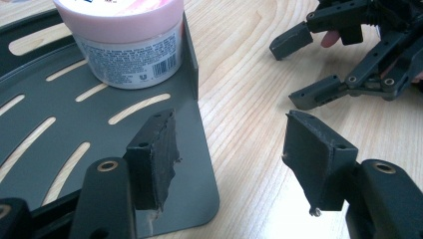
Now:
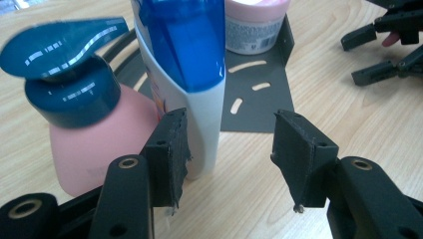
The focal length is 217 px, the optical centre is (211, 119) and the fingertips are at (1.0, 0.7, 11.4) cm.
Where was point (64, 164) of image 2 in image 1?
out of view
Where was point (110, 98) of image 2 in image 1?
out of view
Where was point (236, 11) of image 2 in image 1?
[94, 30]
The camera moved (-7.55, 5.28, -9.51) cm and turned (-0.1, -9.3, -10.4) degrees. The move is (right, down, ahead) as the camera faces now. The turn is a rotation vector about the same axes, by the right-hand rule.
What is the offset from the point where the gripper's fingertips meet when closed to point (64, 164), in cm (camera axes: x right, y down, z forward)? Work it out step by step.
Match in image 1: out of view, so can't triangulate
Estimated depth ≈ 11.8 cm
Right of the camera = (x - centre x) × depth / focal length = (64 - 211) × 11.8 / 217 = -8.0 cm
Down from the camera = (y - centre y) × depth / focal length = (164 - 119) × 11.8 / 217 = 2.4 cm
Offset = (right, down, depth) - fingertips = (-8.0, 2.4, 11.8) - (1.0, 0.7, 11.4) = (-9.0, 1.7, 0.4) cm
Between the fingers? no
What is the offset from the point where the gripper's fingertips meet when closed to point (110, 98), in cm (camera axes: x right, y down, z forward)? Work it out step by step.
Match in image 1: out of view, so can't triangulate
Estimated depth ≈ 10.7 cm
Right of the camera = (x - centre x) × depth / focal length = (110 - 211) × 10.7 / 217 = -5.0 cm
Down from the camera = (y - centre y) × depth / focal length = (98 - 119) × 10.7 / 217 = -1.0 cm
Offset = (right, down, depth) - fingertips = (-5.0, -1.0, 10.7) - (1.0, 0.7, 11.4) = (-6.0, -1.7, -0.7) cm
Between the fingers? no
